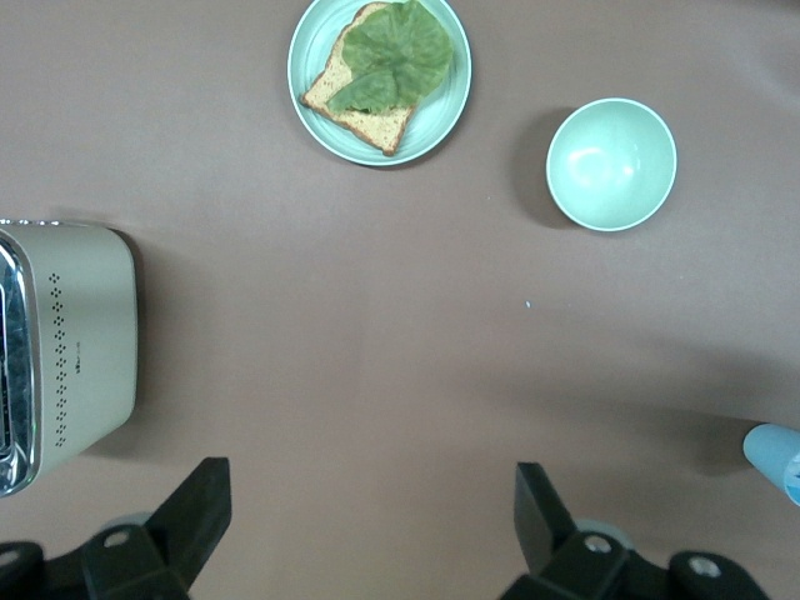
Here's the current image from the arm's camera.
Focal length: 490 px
**which direction should the robot hand go, and how much, to face the toaster seen at [68, 278] straight on
a. 31.0 cm left; 6.2 cm up
b. 31.0 cm right; 6.2 cm down
c. 31.0 cm right; 6.2 cm up
d. 31.0 cm left; 6.2 cm down**
a.

**How far is the bread slice seen at [381, 130] displaced vertically from the end effector's aim, in the end effector frame?
a. 22.1 cm down
b. 22.1 cm up**
b.

**In the approach direction, what's the distance between the fingertips and the bread slice seen at [381, 130]?
a. 38.8 cm
b. 9.0 cm
c. 14.6 cm
d. 23.8 cm**
a.

**In the direction the fingers point, how far is the toaster seen at [68, 278] ahead of the jaws?
a. 29.9 cm
b. 96.0 cm
c. 16.7 cm
d. 53.6 cm**
a.

